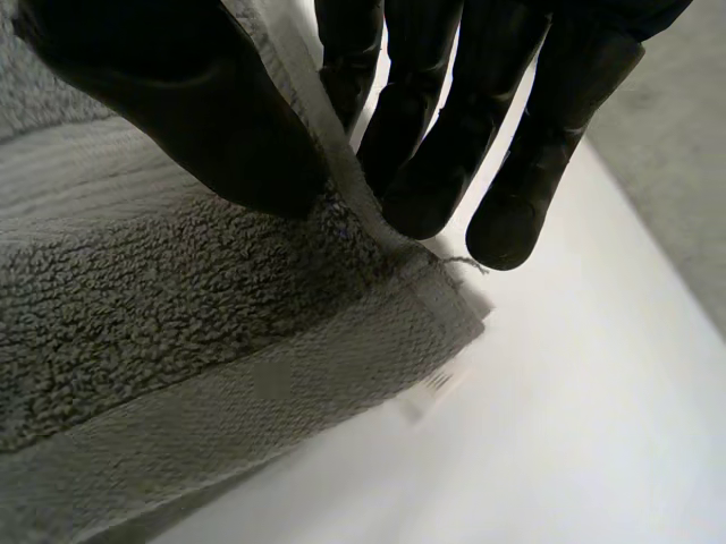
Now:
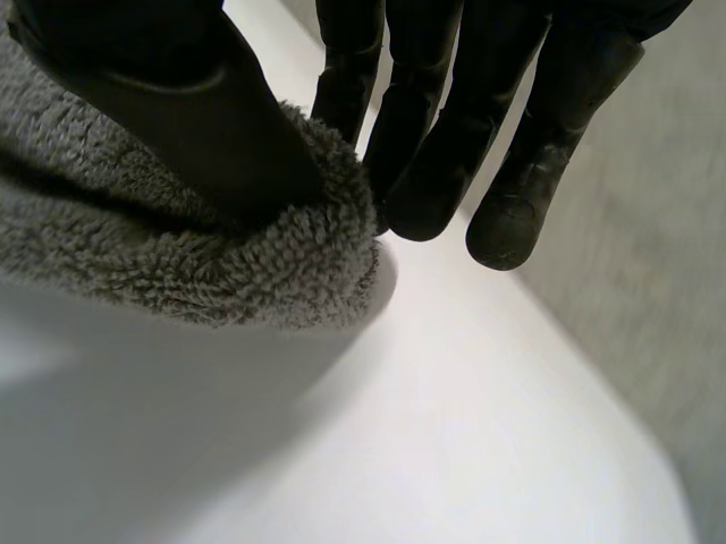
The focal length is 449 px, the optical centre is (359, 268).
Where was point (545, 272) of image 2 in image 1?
[623, 112]
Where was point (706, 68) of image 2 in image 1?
out of view
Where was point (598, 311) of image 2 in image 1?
[686, 153]
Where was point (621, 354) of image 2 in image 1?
[711, 203]
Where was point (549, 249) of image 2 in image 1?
[630, 83]
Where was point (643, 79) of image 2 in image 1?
out of view
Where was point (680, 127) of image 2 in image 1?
out of view
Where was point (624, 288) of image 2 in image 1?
[725, 120]
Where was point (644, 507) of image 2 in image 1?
[712, 367]
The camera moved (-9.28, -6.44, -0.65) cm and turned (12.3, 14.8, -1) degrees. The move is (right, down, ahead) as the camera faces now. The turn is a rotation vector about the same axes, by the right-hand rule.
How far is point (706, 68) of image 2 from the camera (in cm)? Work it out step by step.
Same point in image 1: out of view, so can't triangulate
Depth by eye ≈ 51.8 cm
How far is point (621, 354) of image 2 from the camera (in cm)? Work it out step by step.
Same point in image 1: (711, 203)
Lens distortion: small
With the camera's turn undone = (711, 203) rotated by (-12.3, -14.8, 1) degrees = (551, 307)
Disparity in x = 551 - 621 = -70 px
Pixels from centre = 551 - 359 = 192 px
Depth = (focal length * move right - pixels from centre * move ahead) / disparity = (449 * (-9.28) - 192 * (-0.65)) / (-70) = (-4166.72 - (-124.8)) / (-70) = -4041.92 / (-70) = 57.7 cm
